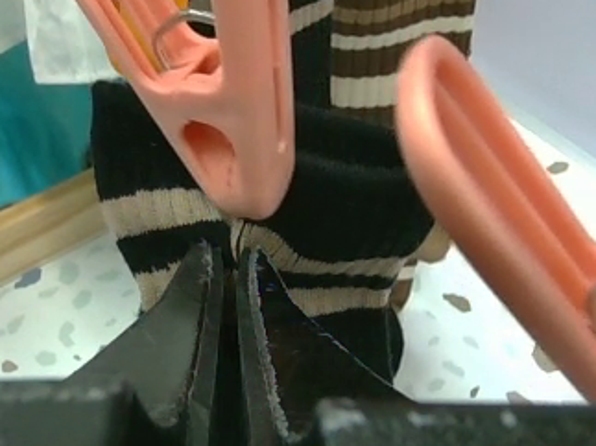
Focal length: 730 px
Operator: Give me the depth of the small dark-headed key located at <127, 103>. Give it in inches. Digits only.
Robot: can't see any small dark-headed key
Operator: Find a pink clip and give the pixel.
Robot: <231, 91>
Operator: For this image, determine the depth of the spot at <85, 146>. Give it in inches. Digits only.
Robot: 19.9
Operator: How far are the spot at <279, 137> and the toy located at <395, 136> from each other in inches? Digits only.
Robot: no toy in view
